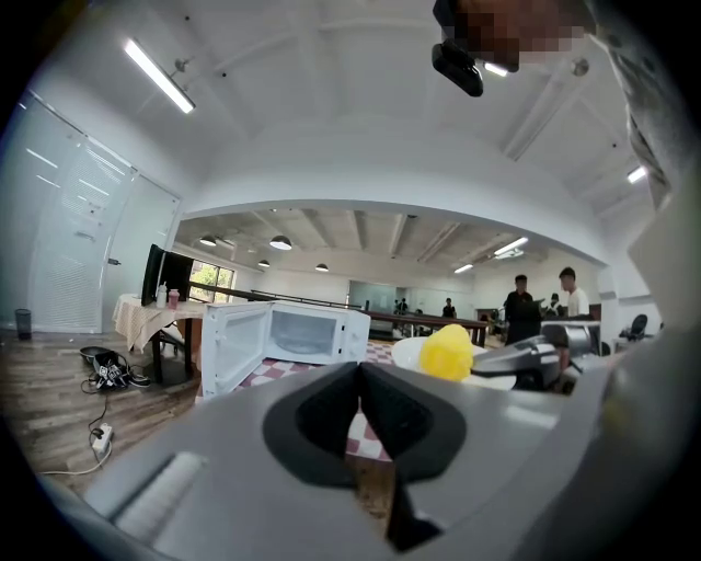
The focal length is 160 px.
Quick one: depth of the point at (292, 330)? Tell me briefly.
34.5 inches.
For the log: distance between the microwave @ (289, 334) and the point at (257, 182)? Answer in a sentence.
It's about 82.2 inches.
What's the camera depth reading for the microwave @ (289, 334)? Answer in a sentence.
It's roughly 34.7 inches from the lens.
